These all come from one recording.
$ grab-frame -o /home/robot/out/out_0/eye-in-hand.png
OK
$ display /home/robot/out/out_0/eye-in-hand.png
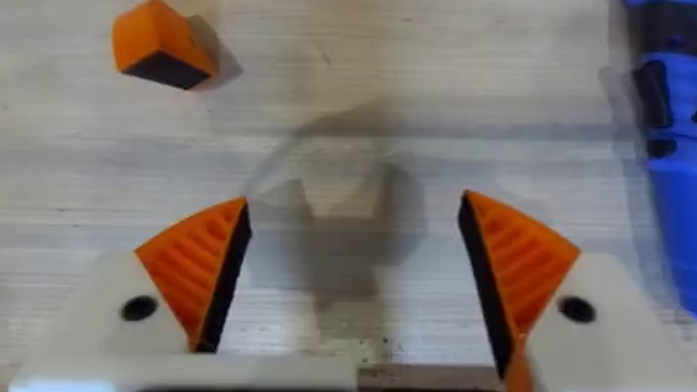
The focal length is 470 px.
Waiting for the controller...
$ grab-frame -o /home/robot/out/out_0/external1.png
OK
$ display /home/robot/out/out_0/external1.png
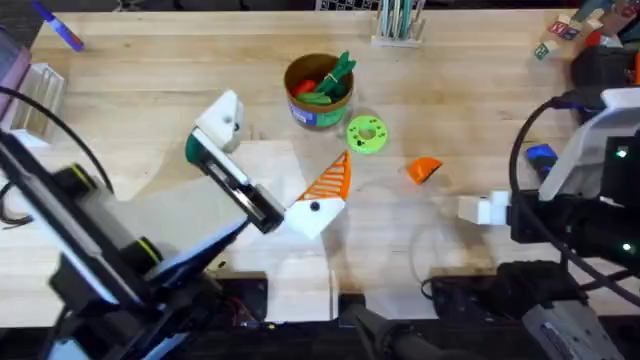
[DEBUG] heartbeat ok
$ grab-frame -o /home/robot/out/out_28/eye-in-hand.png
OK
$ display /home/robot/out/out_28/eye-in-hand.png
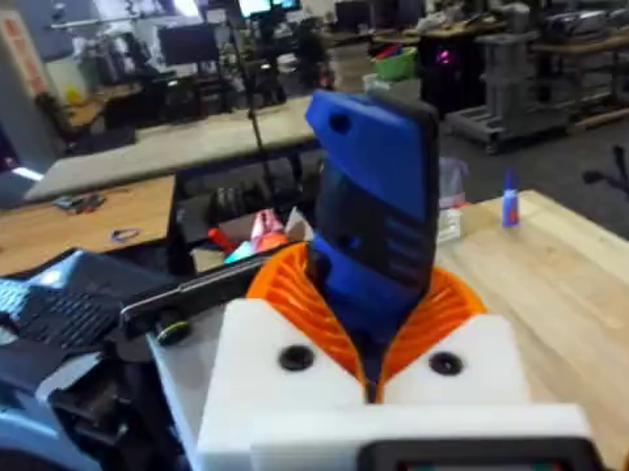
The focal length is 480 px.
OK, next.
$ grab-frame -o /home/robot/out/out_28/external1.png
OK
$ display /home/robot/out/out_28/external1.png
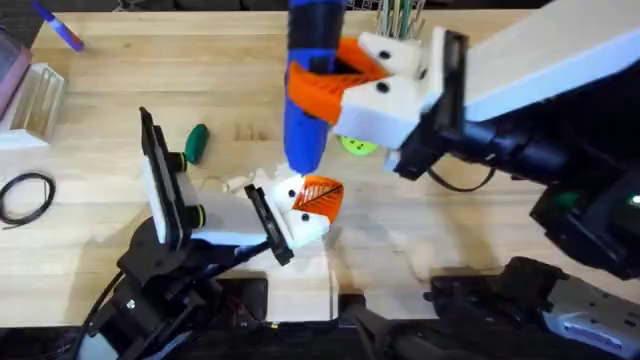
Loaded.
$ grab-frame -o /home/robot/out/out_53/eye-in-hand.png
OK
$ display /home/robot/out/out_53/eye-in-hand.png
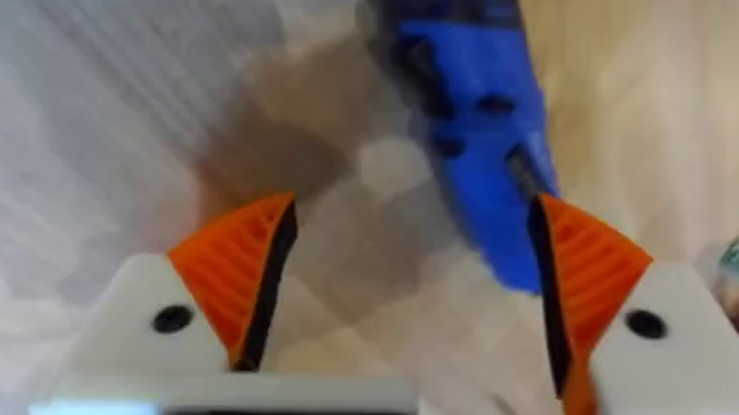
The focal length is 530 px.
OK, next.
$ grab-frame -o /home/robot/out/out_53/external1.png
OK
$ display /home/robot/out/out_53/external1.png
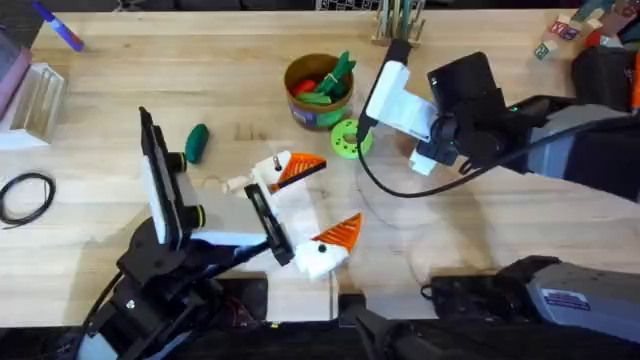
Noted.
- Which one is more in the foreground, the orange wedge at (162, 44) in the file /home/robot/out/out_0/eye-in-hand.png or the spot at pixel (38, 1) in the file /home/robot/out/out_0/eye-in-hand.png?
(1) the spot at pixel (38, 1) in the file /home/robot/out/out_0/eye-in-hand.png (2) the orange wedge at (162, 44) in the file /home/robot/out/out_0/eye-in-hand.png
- 2
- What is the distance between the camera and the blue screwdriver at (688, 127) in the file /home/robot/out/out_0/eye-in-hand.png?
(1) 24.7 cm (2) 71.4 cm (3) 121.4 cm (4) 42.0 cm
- 1
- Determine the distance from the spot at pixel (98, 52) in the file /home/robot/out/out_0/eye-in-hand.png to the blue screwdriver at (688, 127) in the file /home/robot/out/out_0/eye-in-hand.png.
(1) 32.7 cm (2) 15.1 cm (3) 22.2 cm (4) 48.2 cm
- 1
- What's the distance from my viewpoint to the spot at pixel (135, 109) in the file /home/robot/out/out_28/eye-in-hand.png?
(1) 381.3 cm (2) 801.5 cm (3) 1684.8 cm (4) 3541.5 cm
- 1
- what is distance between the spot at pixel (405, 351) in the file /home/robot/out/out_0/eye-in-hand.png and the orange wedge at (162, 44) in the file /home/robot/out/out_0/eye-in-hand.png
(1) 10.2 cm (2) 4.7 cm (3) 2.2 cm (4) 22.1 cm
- 4
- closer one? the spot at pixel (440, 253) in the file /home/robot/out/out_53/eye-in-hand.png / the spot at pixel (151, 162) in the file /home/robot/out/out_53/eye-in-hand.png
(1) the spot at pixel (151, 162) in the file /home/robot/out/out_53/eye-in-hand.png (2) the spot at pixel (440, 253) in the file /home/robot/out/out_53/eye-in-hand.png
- 1
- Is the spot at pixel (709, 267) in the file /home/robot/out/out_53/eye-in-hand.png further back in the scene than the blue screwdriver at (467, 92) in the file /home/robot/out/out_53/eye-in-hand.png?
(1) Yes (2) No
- 1
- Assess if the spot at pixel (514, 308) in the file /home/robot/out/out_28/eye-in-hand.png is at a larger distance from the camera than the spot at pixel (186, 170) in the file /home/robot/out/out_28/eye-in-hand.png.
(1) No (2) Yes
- 1
